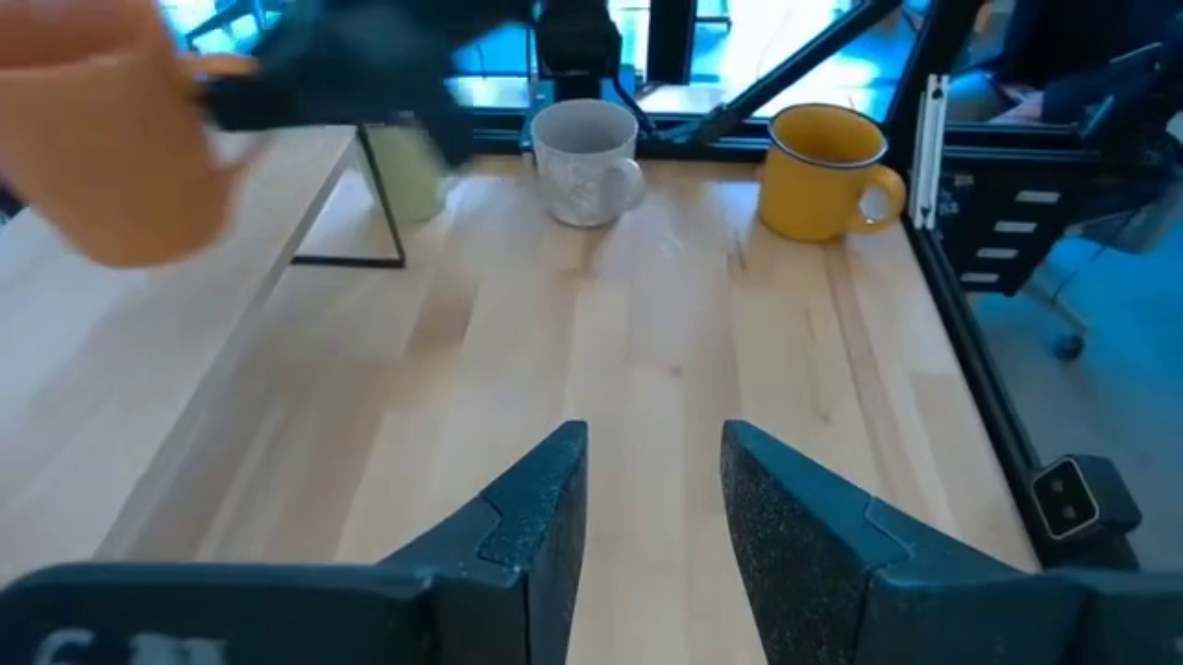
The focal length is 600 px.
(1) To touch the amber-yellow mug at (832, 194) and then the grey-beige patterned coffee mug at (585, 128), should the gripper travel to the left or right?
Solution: left
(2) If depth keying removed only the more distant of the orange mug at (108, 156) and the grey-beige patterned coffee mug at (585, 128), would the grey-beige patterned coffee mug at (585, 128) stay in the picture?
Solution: no
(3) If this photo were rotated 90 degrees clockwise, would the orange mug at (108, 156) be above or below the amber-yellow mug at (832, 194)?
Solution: above
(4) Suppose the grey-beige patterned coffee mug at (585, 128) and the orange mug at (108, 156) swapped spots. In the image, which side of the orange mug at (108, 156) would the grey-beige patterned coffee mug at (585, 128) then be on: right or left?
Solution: left
